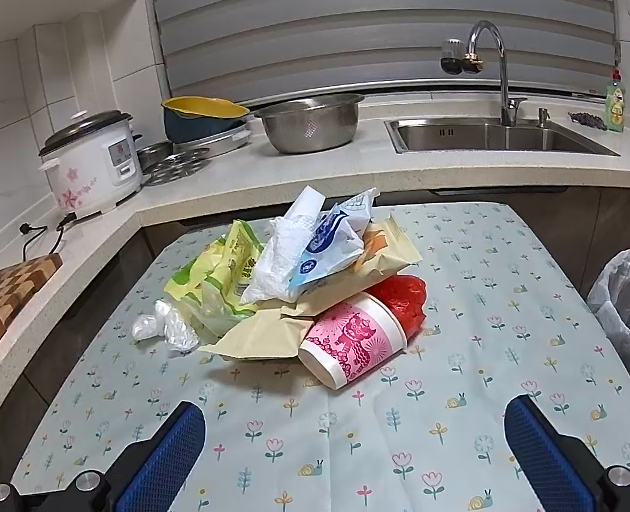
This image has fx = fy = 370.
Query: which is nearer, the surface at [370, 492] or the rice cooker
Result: the surface at [370, 492]
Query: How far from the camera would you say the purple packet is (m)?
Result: not in the image
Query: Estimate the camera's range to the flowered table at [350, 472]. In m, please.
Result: 0.251 metres
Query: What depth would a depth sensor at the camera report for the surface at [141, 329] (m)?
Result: 0.428 metres
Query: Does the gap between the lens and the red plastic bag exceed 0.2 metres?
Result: yes
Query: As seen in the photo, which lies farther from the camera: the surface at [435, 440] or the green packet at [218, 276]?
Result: the green packet at [218, 276]
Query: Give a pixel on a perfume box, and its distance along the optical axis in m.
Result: perfume box not found
